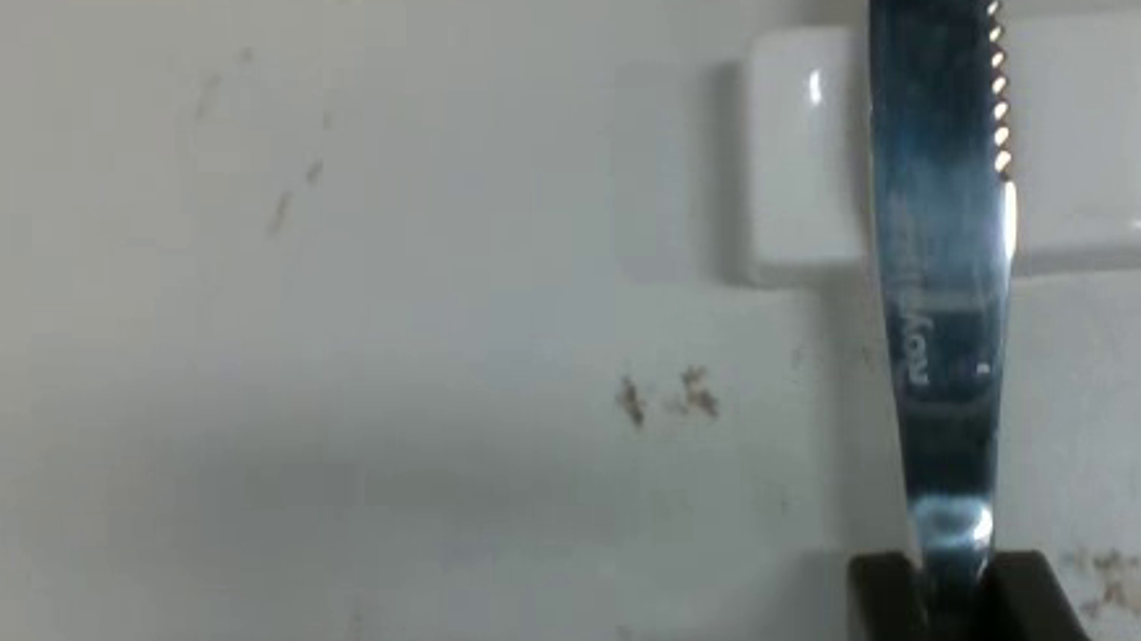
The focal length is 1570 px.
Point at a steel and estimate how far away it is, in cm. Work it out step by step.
Pixel: (939, 332)
Edges: (874, 227), (1015, 225)
Size in pixels = sqrt((1015 - 874)**2 + (227 - 225)**2) = 141 px
Actual size ~ 1.8 cm
Distance = focal length * actual size / size in pixels = 1570 * 1.8 / 141 = 20.0 cm
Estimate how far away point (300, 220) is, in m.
0.224
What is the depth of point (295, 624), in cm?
22.3
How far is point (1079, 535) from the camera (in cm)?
21.3
